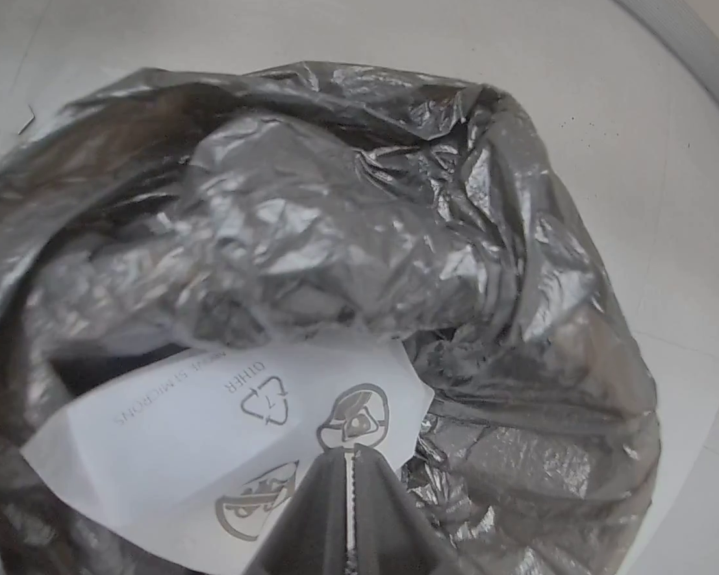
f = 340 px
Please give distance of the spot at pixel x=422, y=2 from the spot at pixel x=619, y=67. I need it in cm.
about 29.2 centimeters
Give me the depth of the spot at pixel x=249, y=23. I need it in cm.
about 25.2 centimeters
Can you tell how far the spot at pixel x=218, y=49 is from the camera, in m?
about 0.251 meters
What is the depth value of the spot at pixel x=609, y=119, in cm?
about 33.9 centimeters
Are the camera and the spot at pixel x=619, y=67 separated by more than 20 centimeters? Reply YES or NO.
YES
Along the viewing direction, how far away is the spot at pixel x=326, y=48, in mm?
about 270 millimeters
